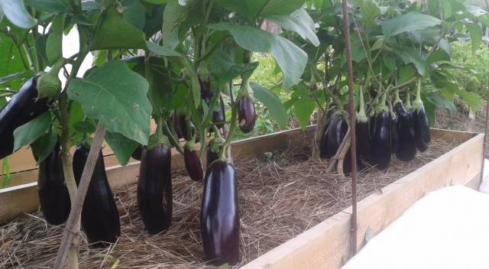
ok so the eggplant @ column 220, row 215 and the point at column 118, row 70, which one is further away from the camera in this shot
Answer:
eggplant @ column 220, row 215
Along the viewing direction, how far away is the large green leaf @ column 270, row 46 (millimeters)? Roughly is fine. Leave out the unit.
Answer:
1051
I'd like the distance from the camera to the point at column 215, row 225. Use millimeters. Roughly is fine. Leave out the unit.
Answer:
1182
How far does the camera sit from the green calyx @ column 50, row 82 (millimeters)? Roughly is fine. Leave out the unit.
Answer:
929
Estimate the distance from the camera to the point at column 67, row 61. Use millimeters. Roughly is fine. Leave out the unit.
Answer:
975
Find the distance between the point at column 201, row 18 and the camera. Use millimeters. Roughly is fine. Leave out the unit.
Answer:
1200
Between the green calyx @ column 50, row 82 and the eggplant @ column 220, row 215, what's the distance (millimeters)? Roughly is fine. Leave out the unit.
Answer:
436
